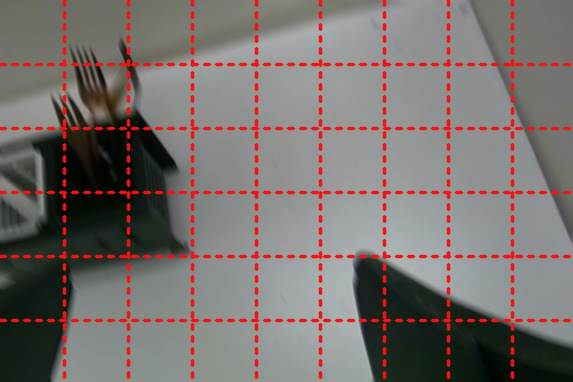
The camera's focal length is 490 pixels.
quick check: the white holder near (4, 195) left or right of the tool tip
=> left
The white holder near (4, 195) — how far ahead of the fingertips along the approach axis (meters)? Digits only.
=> 0.24
